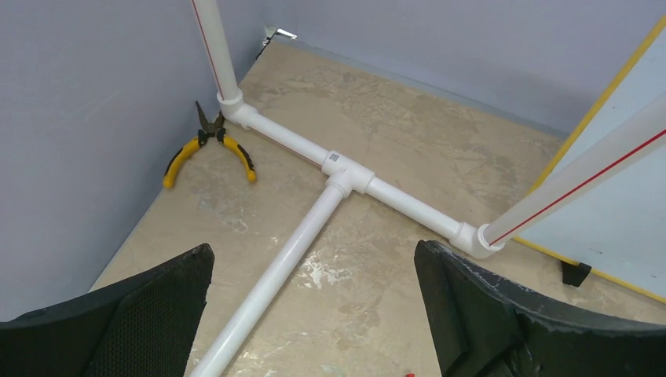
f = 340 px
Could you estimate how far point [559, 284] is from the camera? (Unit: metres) 0.42 m.
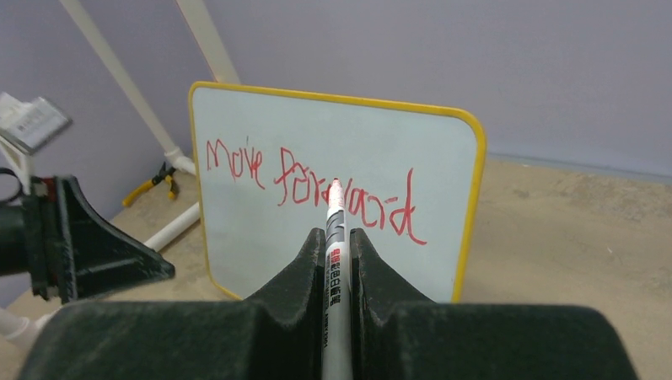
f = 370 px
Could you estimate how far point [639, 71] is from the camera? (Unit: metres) 0.46 m.
